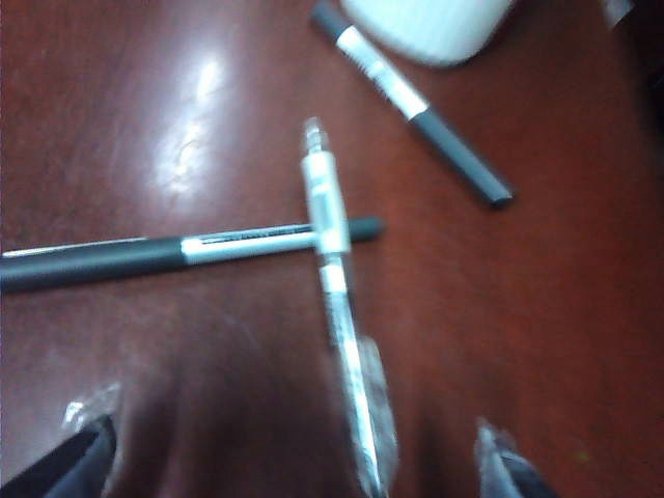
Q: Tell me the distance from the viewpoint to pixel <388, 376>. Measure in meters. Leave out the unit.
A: 0.176
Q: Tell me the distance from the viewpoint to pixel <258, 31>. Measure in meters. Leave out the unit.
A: 0.233
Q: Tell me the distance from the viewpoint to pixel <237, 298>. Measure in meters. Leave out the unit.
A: 0.174
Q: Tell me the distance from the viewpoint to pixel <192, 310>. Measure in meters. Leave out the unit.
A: 0.167
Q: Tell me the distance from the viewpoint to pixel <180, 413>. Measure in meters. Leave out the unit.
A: 0.152
